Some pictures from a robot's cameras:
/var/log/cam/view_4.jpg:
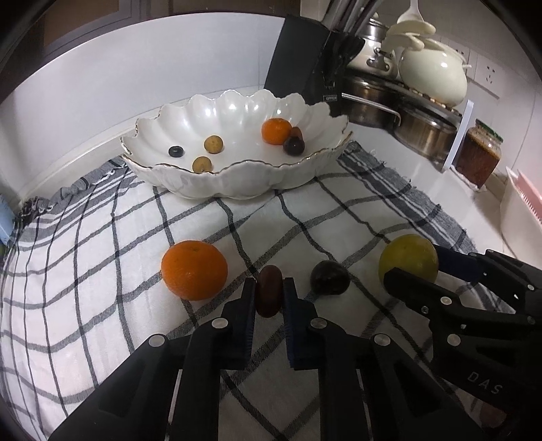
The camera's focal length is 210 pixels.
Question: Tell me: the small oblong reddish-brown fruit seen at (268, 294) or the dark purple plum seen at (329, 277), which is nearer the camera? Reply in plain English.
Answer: Weighing the small oblong reddish-brown fruit seen at (268, 294) against the dark purple plum seen at (329, 277) for camera distance, the nearer is the small oblong reddish-brown fruit.

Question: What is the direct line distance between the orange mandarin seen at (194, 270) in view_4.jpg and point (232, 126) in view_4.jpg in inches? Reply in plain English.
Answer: The 3D distance between the orange mandarin seen at (194, 270) in view_4.jpg and point (232, 126) in view_4.jpg comes to 11.2 in.

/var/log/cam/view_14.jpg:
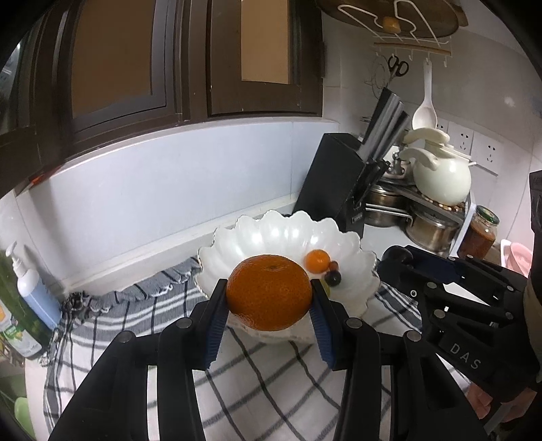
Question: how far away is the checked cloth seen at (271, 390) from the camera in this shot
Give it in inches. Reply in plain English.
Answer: In this image, the depth of the checked cloth seen at (271, 390) is roughly 7.9 in.

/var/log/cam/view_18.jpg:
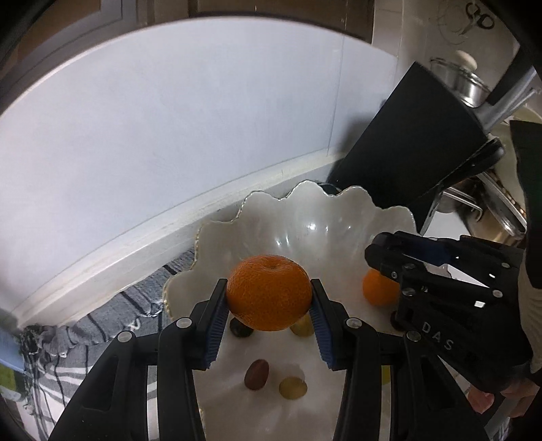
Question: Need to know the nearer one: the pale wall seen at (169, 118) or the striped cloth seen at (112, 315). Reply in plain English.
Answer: Of the pale wall seen at (169, 118) and the striped cloth seen at (112, 315), the lower depth value goes to the pale wall.

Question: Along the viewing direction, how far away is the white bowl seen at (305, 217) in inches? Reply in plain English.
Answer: From where the picture was taken, the white bowl seen at (305, 217) is about 9.0 in away.

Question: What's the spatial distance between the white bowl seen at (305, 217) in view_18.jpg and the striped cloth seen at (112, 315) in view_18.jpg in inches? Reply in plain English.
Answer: Measured in 3D, the distance from the white bowl seen at (305, 217) in view_18.jpg to the striped cloth seen at (112, 315) in view_18.jpg is 10.1 in.

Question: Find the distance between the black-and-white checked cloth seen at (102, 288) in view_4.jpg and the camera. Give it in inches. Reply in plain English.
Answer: The black-and-white checked cloth seen at (102, 288) in view_4.jpg sits 5.5 in from the camera.

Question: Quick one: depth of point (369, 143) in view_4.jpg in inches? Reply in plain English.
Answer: Point (369, 143) in view_4.jpg has a depth from the camera of 13.4 in.

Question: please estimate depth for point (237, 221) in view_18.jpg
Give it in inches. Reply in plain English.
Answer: Measured from the camera, point (237, 221) in view_18.jpg is 8.0 in away.

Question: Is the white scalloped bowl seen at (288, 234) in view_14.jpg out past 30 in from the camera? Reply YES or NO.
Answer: NO

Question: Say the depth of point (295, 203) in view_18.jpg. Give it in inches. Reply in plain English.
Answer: Point (295, 203) in view_18.jpg has a depth from the camera of 8.9 in.

